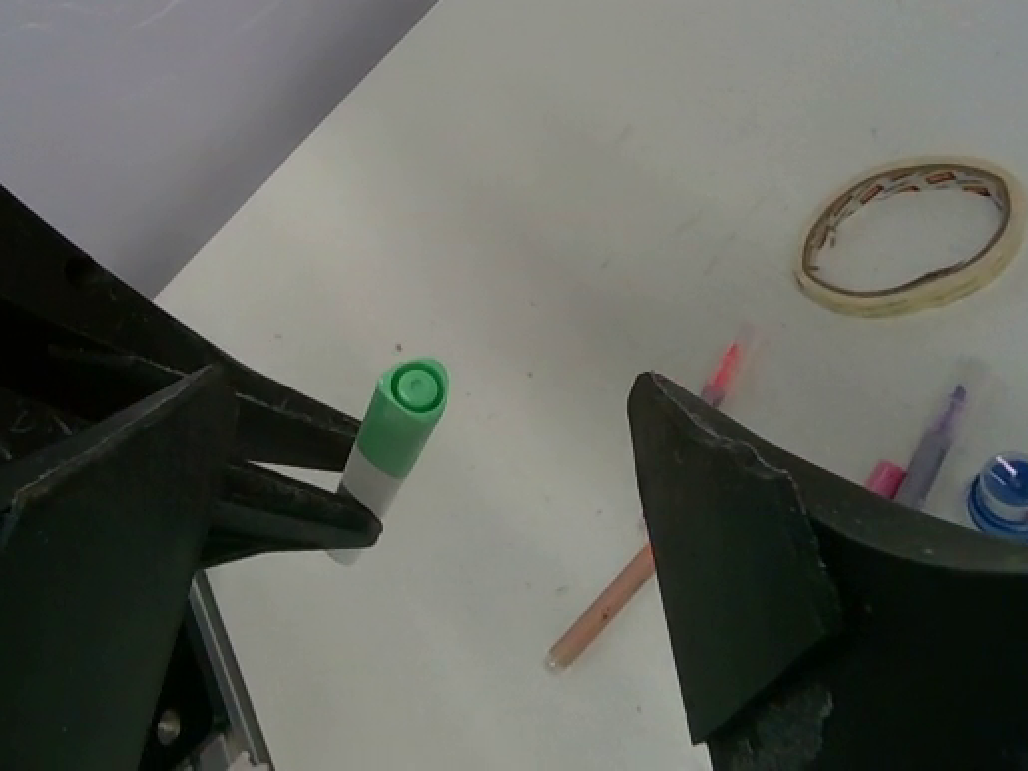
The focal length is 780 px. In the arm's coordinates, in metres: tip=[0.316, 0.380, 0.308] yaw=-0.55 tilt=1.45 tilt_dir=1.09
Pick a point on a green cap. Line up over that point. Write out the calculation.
Green cap: pixel (408, 406)
Where the gripper would land: (757, 618)
Offset right in the picture ≈ 0.005 m (measured parallel to the ground, though from here the point appears left of the landing spot)
Offset up in the picture ≈ -0.011 m (measured parallel to the ground, though from here the point appears above the landing spot)
Picture right, in the arm's axes = (cos(yaw), sin(yaw)) = (cos(-0.55), sin(-0.55)) = (0.853, -0.523)
Picture up, in the arm's axes = (-sin(yaw), cos(yaw)) = (0.523, 0.853)
Move = offset right × picture right + offset up × picture up = 0.005 × (0.853, -0.523) + (-0.011) × (0.523, 0.853) = (-0.001, -0.012) m
Target = tip + move = (0.316, 0.380) + (-0.001, -0.012) = (0.315, 0.368) m
Distance to move = √((-0.001)² + (-0.012)²) = 0.012 m
Lined up to begin with (within 0.02 m)? 0.012 < 0.02, so yes
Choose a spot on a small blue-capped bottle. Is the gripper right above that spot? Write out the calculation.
Small blue-capped bottle: pixel (1011, 492)
Where the gripper would land: (757, 618)
Offset right in the picture ≈ 0.101 m
Offset up in the picture ≈ 0.008 m
Picture right, in the arm's axes = (cos(yaw), sin(yaw)) = (cos(-0.55), sin(-0.55)) = (0.853, -0.523)
Picture up, in the arm's axes = (-sin(yaw), cos(yaw)) = (0.523, 0.853)
Move = offset right × picture right + offset up × picture up = 0.101 × (0.853, -0.523) + 0.008 × (0.523, 0.853) = (0.090, -0.046) m
Target = tip + move = (0.316, 0.380) + (0.090, -0.046) = (0.406, 0.334) m
Distance to move = √(0.090² + (-0.046)²) = 0.101 m
Lined up (within 0.02 m)? 0.101 ≥ 0.02, so no
